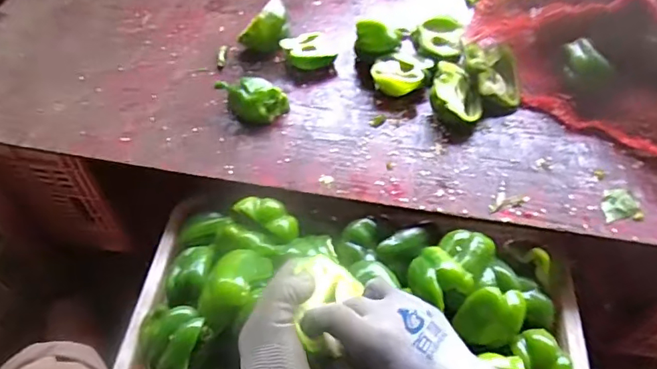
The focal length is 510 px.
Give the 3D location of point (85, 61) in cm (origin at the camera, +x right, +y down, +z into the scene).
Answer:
(-38.0, -19.2, 80.2)

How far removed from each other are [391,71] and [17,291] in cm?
69.7

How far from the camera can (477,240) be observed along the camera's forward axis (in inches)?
22.55

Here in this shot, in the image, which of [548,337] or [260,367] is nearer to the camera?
[260,367]

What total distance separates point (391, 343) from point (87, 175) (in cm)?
58.9

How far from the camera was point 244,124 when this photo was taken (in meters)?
0.71

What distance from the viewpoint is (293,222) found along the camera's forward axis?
628 millimetres

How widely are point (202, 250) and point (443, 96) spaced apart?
0.36m

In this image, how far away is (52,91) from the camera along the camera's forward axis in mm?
762

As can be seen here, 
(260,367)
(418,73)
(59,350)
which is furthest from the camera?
(418,73)

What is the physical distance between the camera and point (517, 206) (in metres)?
0.60

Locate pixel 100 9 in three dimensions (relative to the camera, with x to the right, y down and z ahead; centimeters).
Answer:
(-39.6, -30.3, 88.9)

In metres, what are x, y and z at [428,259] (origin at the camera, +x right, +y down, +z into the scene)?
(0.107, 0.080, 0.550)

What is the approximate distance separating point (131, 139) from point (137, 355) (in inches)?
11.12

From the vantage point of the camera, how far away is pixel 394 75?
713 millimetres

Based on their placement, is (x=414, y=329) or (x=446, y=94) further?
(x=446, y=94)

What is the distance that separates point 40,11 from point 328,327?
2.759 ft

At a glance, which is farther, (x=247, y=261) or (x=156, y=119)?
(x=156, y=119)

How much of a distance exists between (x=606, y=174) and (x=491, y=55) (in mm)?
216

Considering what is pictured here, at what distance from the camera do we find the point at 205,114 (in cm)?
72.5

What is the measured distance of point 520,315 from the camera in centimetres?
55.0

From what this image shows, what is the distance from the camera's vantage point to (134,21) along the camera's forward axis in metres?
0.87

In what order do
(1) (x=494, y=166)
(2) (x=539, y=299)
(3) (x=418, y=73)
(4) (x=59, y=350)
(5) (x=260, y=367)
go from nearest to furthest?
1. (5) (x=260, y=367)
2. (4) (x=59, y=350)
3. (2) (x=539, y=299)
4. (1) (x=494, y=166)
5. (3) (x=418, y=73)
